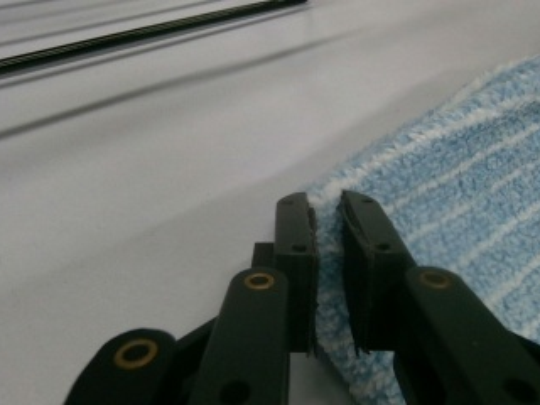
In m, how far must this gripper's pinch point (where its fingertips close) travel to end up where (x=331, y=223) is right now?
0.015

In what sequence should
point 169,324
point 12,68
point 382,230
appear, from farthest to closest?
point 12,68 > point 169,324 > point 382,230

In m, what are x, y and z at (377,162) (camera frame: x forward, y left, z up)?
(0.101, -0.030, 0.011)

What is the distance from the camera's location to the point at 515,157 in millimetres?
116

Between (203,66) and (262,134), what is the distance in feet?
0.126

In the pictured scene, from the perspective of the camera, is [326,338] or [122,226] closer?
[326,338]

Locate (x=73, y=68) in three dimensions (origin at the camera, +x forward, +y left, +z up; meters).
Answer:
(0.137, 0.072, 0.049)

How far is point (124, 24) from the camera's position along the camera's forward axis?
150 mm

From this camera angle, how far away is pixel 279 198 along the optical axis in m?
0.129

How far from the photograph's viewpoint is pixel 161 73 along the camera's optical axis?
0.143m

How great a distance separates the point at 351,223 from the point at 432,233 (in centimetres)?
2.8

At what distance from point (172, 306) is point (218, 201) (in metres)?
0.036

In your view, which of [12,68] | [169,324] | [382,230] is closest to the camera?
[382,230]

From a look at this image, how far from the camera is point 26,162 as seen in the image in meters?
0.119

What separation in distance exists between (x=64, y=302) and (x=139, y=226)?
0.029 m

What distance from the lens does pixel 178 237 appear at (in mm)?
117

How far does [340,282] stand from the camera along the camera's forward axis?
3.67 inches

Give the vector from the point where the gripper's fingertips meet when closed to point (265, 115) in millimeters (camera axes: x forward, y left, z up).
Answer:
(31, 16, 41)

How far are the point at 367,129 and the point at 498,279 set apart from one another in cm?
7.8

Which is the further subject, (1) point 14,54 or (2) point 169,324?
(1) point 14,54

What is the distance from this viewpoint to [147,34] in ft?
0.491

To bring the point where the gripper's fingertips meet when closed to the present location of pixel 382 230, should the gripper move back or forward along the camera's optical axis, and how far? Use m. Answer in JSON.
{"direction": "back", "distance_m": 0.032}

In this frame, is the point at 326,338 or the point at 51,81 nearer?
the point at 326,338

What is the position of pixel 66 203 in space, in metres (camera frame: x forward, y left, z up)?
(0.116, 0.063, 0.000)

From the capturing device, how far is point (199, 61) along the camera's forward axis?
0.490 ft

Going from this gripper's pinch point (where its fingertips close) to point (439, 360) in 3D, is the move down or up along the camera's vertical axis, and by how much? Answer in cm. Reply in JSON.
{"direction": "down", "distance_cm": 1.7}
